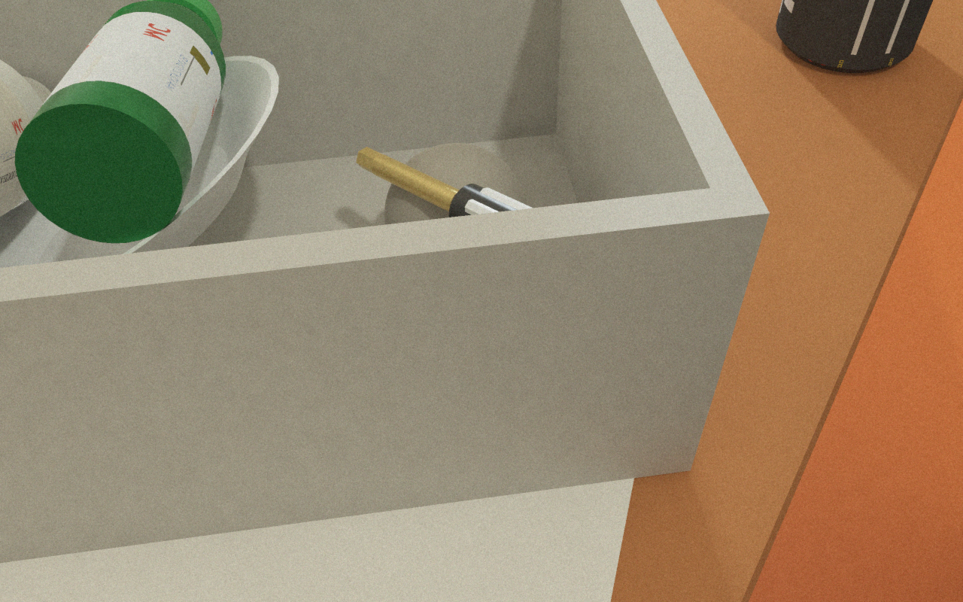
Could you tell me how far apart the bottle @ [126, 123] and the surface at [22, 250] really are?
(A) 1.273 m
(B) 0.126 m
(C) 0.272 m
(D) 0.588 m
B
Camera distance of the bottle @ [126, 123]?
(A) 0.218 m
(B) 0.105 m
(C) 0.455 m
A
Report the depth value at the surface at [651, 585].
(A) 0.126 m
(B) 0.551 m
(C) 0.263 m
C
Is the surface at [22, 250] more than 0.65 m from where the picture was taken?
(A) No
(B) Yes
A
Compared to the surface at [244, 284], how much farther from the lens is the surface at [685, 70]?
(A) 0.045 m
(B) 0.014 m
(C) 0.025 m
A
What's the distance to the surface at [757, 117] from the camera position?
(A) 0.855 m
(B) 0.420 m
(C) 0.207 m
B
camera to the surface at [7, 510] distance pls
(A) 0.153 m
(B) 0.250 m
B
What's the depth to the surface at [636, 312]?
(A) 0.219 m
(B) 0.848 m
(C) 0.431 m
A
